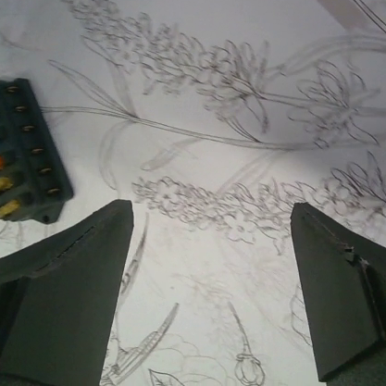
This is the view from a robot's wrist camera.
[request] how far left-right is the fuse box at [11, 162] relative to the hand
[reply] left 13.1 cm
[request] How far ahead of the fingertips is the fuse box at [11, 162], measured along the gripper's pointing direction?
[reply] about 7.3 cm
